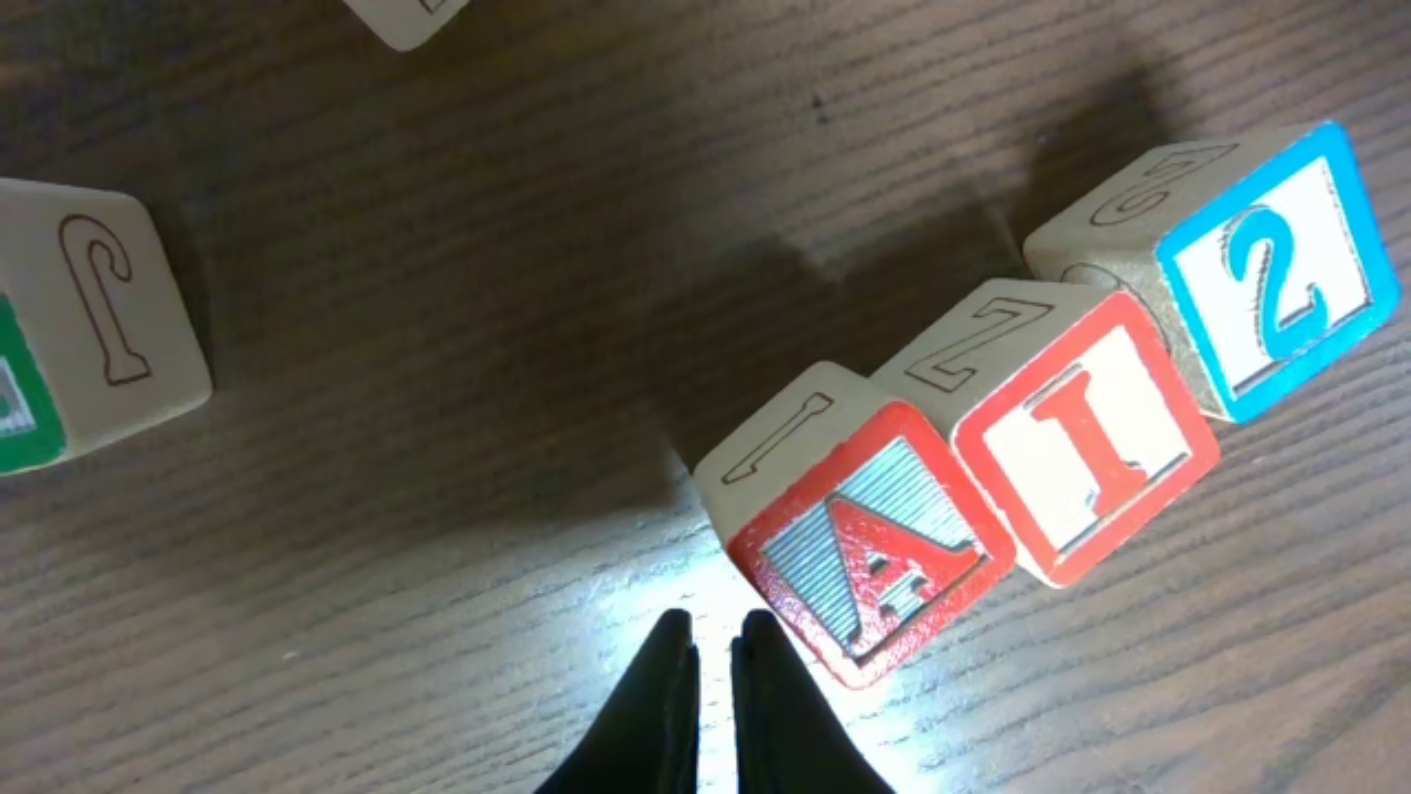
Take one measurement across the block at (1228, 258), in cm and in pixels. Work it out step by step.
Real size ≈ 4.1 cm
Endpoints: (1153, 151), (1312, 376)
Size in the image = √((1312 - 1153)² + (376 - 151)²) = 276 px
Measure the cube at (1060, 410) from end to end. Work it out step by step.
Real size ≈ 4.0 cm
Endpoints: (970, 297), (1147, 520)
Size in the image = √((1147 - 970)² + (520 - 297)²) = 285 px
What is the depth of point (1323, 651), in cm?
14.8
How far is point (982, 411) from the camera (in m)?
0.089
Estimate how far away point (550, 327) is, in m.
0.108
